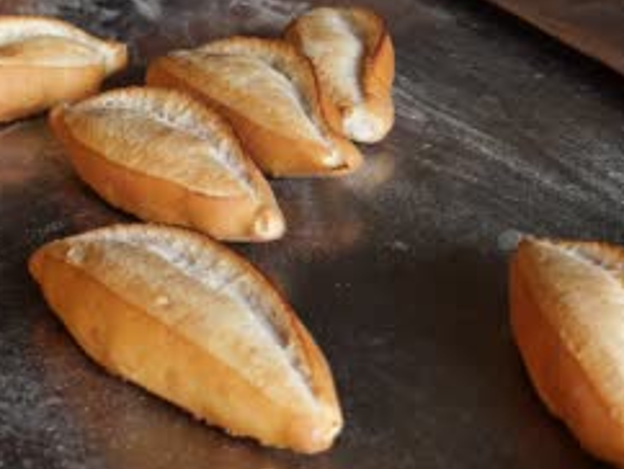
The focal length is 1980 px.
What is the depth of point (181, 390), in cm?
137.1
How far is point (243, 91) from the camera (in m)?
1.62
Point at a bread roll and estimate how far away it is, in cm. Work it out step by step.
Pixel: (192, 331)
Endpoints: (50, 243), (341, 423)
Apparent span = √((341 - 50)² + (423 - 243)²) = 342 px
Physical span ≈ 24.0 cm
Depth = focal length · physical span / apparent span = 1980 · 24.0 / 342 = 138.9 cm
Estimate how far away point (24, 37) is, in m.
1.73
